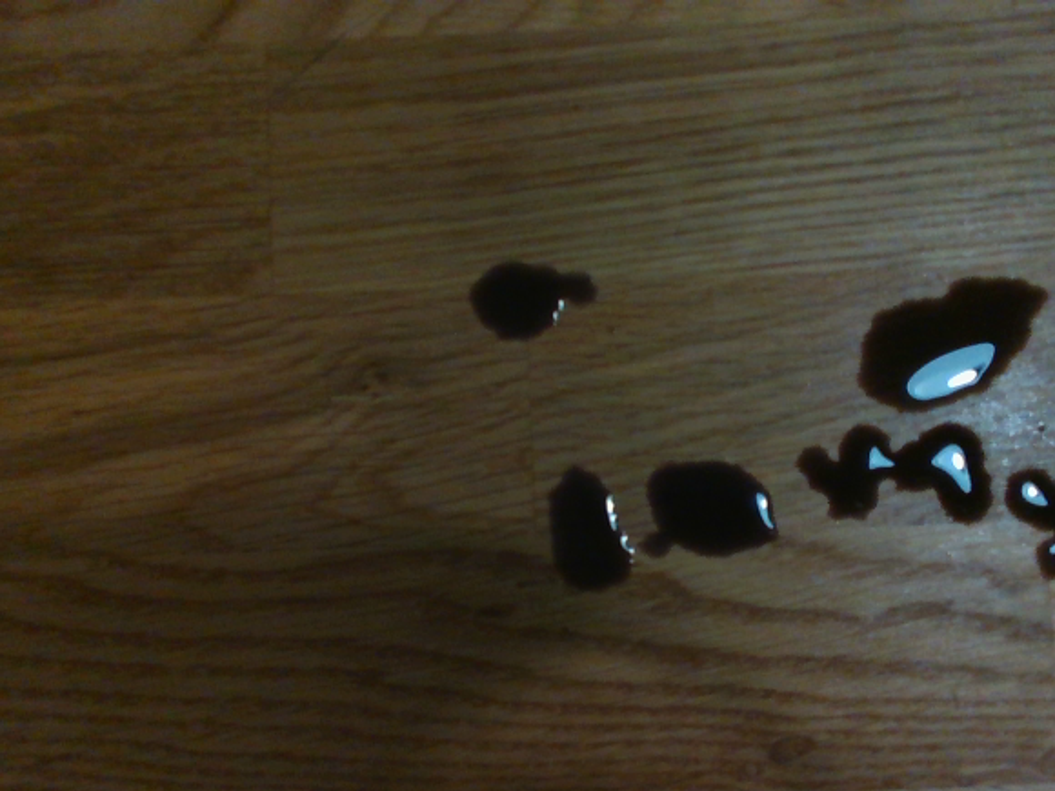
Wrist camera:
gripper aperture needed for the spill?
1.0 inches

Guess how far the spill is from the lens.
8.8 inches

